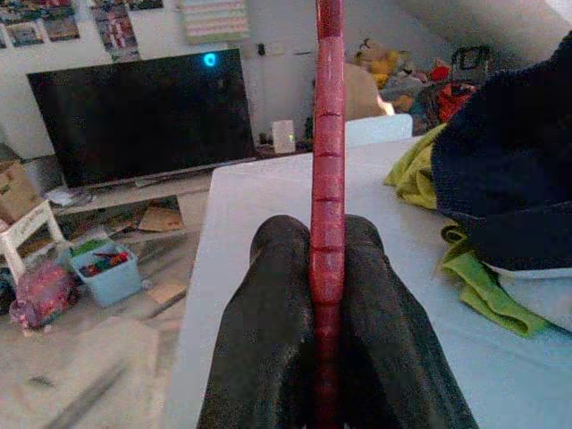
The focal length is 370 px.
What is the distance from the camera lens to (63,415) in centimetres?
108.6

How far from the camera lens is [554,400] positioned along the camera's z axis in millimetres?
164

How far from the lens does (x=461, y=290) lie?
24.3 centimetres

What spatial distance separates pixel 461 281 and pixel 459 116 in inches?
5.63

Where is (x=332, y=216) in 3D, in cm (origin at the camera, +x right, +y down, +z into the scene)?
(0.9, 0.1, 7.2)

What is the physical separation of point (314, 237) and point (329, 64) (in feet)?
0.137

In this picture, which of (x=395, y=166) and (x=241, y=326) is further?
(x=395, y=166)

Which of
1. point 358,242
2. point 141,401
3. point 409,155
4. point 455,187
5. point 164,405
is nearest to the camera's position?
point 358,242

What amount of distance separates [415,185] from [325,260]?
37.9 centimetres

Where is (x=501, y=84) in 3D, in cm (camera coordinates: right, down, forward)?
(16.9, -10.1, 28.9)

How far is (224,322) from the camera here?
6.5cm

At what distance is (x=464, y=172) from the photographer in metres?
0.294

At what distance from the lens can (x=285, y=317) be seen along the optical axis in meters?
0.059

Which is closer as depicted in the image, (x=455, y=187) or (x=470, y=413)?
(x=470, y=413)

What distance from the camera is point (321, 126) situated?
0.271 ft

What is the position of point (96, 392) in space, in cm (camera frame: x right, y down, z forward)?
(-61.5, 57.9, 114.7)

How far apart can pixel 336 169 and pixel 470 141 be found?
0.905ft

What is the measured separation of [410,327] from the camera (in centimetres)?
5.8

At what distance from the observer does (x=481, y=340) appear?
20.3cm

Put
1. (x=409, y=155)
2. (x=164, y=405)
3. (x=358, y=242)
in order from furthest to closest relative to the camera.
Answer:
(x=409, y=155) → (x=164, y=405) → (x=358, y=242)

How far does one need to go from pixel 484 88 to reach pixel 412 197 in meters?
0.141

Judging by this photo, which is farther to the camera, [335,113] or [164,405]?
[164,405]
